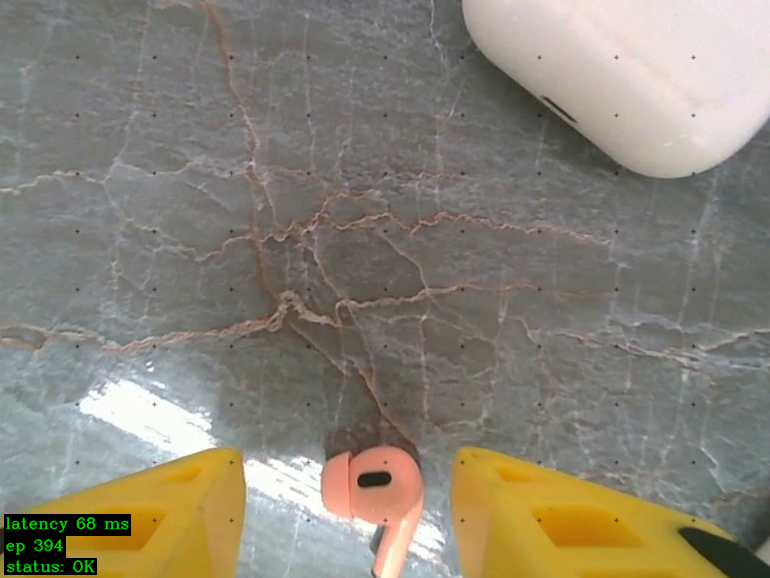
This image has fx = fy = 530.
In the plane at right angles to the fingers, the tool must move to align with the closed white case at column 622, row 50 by 4.5 cm to the right and 6.8 cm up.
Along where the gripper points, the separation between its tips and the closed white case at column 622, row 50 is 2.4 cm.
